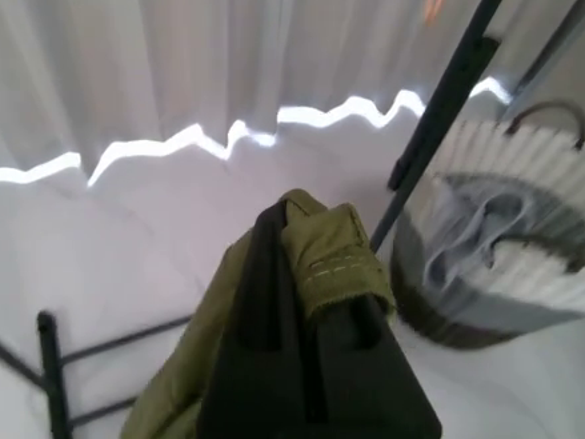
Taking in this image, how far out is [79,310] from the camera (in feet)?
3.399

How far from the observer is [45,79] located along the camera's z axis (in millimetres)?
1011

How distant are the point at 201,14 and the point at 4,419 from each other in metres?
1.039

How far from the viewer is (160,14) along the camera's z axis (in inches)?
40.48

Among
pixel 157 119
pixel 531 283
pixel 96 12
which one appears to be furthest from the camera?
pixel 157 119

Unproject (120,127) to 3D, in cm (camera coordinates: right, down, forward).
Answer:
(-51.9, -27.8, 127.2)

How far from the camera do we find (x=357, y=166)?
1476 millimetres

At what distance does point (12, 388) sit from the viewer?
0.908 meters

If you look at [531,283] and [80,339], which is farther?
[80,339]

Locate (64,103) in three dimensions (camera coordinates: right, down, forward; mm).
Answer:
(-589, -301, 1075)

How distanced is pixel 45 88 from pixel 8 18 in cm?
18.4

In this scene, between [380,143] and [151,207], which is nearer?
[151,207]

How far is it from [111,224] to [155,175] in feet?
0.717

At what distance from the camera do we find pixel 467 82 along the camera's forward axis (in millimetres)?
603

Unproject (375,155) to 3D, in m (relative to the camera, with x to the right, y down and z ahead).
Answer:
(0.278, -0.218, 1.520)

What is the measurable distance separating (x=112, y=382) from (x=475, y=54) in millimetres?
944

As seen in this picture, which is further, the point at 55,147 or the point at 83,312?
the point at 55,147

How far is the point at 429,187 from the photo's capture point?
33.30 inches

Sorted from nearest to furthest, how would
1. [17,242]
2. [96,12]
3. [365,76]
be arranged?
[96,12]
[17,242]
[365,76]

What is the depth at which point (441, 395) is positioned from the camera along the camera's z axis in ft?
3.474

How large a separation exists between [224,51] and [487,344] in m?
0.990

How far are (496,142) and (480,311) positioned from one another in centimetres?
36.1

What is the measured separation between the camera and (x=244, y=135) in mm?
1467
